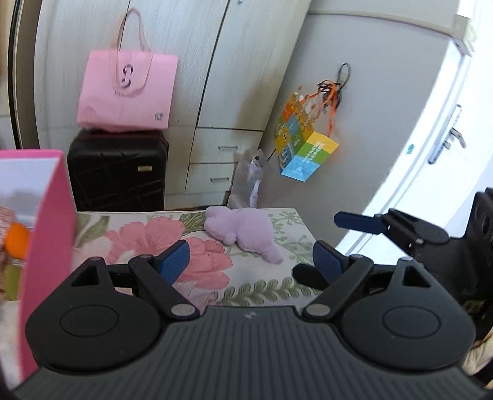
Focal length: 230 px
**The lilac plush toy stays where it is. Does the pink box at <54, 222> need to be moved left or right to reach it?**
Right

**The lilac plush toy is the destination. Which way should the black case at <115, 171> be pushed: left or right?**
Right

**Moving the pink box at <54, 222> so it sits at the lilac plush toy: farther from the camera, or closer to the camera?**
Farther

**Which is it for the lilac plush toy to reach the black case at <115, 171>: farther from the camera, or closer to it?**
Farther

